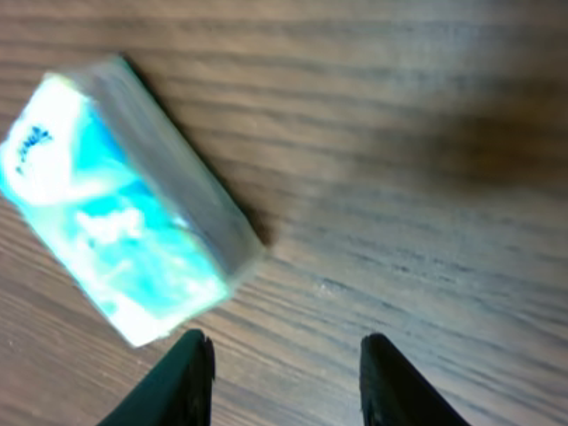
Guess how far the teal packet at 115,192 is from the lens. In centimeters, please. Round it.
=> The teal packet at 115,192 sits about 12 cm away.
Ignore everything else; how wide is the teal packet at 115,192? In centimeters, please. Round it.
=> Roughly 5 cm.
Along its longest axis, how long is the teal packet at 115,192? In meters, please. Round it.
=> I'd put the teal packet at 115,192 at 0.07 m.
